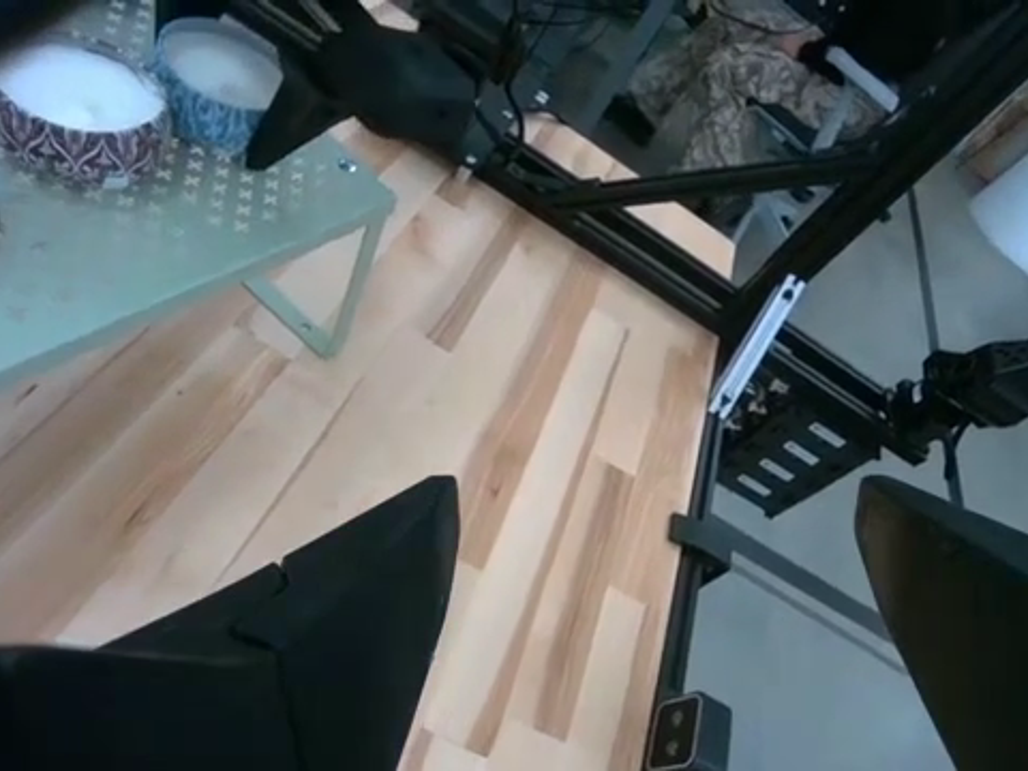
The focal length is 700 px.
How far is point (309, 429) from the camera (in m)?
0.503
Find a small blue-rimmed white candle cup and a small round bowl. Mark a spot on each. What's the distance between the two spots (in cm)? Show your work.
Small blue-rimmed white candle cup: pixel (217, 67), depth ~ 31.9 cm
Small round bowl: pixel (78, 118), depth ~ 28.3 cm
Gap in the image plane ~ 5.4 cm
Depth gap = 31.9 - 28.3 = 3.6 cm
Total distance = sqrt(gap in the image plane**2 + depth gap**2) = sqrt(5.4**2 + 3.6**2) = 6.5 cm
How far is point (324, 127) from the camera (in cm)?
34.7
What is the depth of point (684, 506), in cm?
64.8
